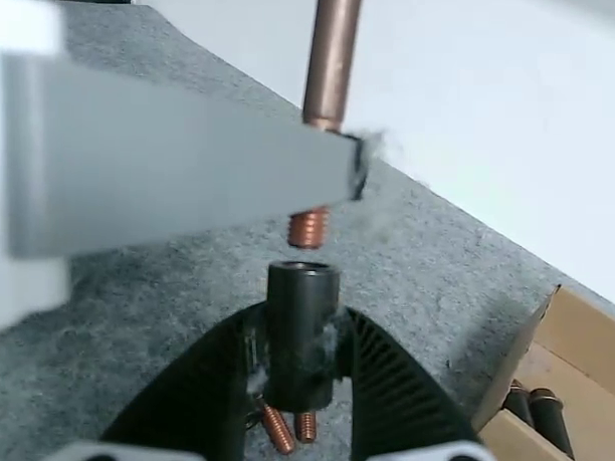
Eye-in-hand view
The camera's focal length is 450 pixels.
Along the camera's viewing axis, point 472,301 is 35.3 centimetres out.
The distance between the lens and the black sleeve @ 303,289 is 10.5 centimetres.
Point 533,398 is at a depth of 26.9 centimetres.
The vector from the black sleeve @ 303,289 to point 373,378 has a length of 2.5 centimetres.
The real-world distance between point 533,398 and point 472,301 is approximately 9.5 centimetres.
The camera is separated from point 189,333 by 25.2 centimetres.
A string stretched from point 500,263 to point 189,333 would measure 29.1 centimetres.
